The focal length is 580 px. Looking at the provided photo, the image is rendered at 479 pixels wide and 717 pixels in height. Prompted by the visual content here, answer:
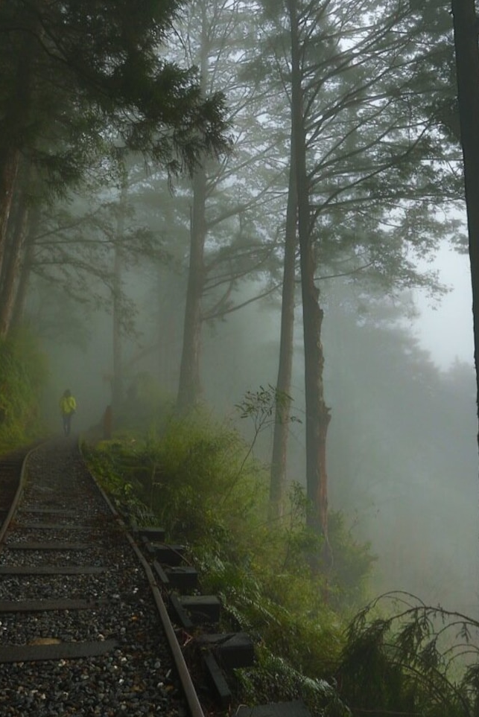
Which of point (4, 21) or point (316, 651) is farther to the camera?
point (4, 21)

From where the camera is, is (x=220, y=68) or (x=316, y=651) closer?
(x=316, y=651)

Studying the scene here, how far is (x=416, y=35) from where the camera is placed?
35.7 feet

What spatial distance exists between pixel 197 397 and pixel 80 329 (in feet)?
37.4

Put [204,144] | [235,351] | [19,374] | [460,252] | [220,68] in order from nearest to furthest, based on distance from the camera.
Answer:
[204,144], [460,252], [19,374], [220,68], [235,351]

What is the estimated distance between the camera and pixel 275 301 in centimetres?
2644

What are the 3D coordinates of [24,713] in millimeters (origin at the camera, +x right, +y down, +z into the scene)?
(-1028, 1681, 3030)

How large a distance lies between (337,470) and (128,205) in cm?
2178

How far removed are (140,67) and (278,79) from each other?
25.4 feet

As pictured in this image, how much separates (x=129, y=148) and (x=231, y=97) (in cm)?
1271

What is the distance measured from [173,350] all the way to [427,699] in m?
32.9

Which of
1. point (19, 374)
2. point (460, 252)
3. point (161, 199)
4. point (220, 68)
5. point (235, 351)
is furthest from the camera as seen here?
point (235, 351)

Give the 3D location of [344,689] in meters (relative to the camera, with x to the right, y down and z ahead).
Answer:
(0.82, 2.54, 4.80)

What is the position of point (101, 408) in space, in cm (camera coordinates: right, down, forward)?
(-1000, 345, 4301)

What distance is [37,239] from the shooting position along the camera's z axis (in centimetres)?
2009

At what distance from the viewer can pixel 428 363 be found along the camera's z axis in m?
45.9

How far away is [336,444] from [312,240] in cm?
2805

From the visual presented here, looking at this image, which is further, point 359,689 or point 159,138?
point 159,138

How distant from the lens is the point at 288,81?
516 inches

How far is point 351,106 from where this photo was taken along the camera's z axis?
518 inches

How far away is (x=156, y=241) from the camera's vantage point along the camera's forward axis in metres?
19.0

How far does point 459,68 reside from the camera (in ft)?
20.7

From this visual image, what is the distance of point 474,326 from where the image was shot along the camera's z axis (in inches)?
237
